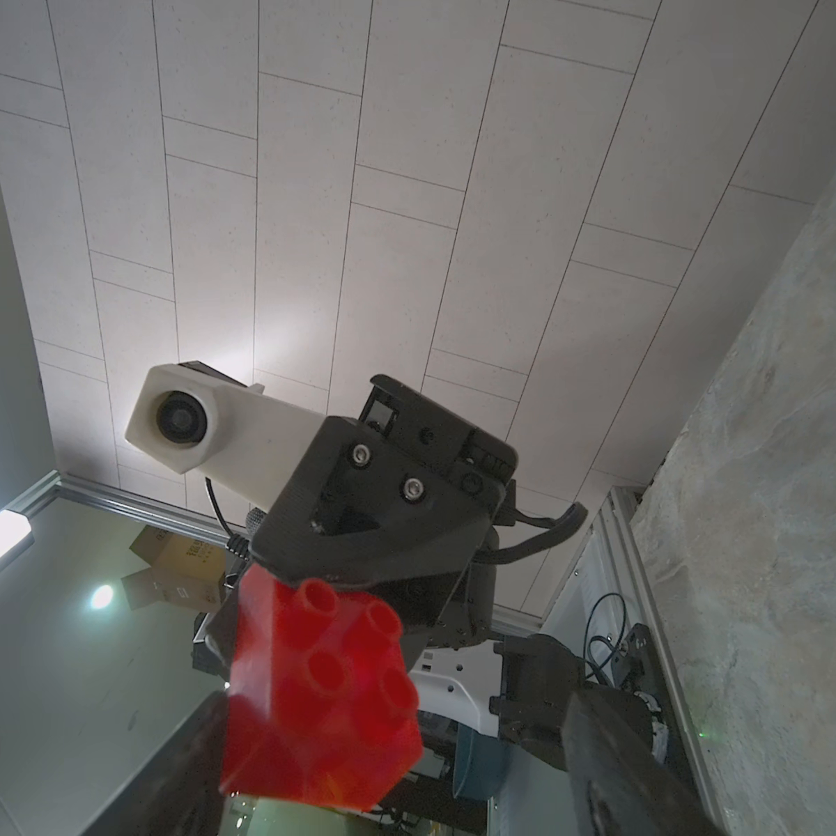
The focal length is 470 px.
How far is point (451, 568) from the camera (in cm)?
16.1
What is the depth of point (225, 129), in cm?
55.1
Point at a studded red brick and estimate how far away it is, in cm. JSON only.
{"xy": [324, 688], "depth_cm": 9.0}
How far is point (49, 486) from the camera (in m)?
0.864
